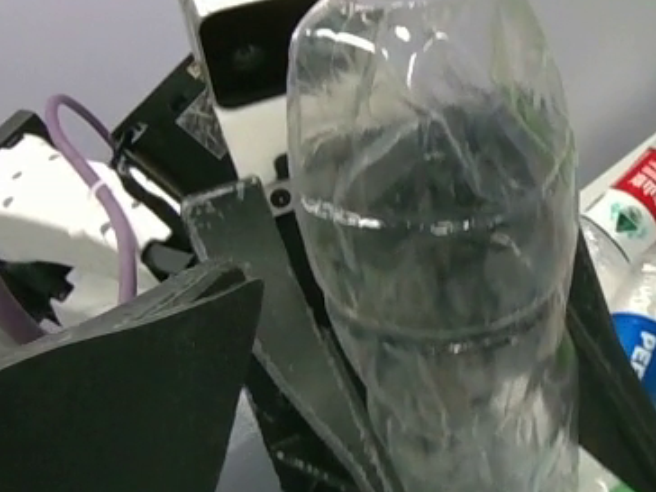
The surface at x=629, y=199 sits 25 inches from the camera.
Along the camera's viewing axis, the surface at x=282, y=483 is 9 inches out.
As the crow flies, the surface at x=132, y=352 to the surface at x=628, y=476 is 5 inches.
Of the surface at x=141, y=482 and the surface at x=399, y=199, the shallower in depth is the surface at x=141, y=482.
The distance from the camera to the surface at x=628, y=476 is 7 inches.
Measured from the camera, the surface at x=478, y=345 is 6 inches away.
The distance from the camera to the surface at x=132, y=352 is 4 inches.
